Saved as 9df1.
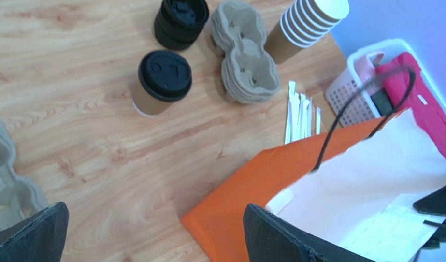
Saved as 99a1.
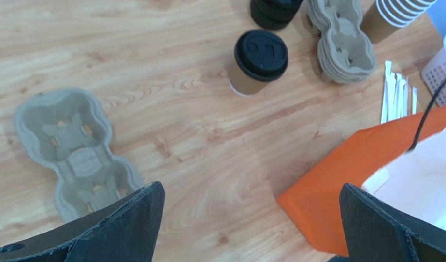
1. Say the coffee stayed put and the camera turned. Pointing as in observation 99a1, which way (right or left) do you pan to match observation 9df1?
Right
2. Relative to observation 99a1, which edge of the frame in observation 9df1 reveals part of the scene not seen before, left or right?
Right
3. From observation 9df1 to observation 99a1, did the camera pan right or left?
Left
